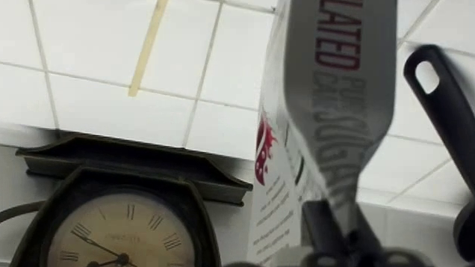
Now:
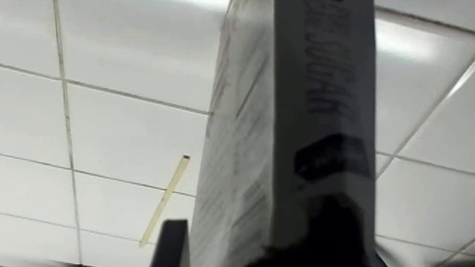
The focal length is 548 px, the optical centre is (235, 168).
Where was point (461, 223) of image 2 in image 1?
out of view
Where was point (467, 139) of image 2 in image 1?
out of view
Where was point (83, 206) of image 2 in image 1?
[47, 30]
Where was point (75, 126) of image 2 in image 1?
out of view
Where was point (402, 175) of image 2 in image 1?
out of view
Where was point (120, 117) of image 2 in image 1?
out of view
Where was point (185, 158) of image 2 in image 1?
out of view
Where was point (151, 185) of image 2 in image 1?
out of view
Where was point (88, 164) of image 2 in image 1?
out of view
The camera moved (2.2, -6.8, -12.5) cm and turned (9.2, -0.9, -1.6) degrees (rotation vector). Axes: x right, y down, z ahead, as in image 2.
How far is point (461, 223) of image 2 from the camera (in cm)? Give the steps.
In image 1: out of view, so can't triangulate
Estimated depth ≈ 42.4 cm
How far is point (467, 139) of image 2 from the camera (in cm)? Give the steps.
In image 1: out of view, so can't triangulate
Estimated depth ≈ 33.7 cm
